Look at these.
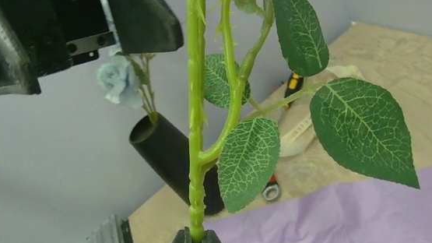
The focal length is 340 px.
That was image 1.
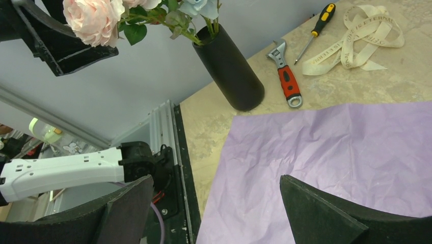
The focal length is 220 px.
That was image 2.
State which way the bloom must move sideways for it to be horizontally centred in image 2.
Right
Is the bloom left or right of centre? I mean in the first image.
Left
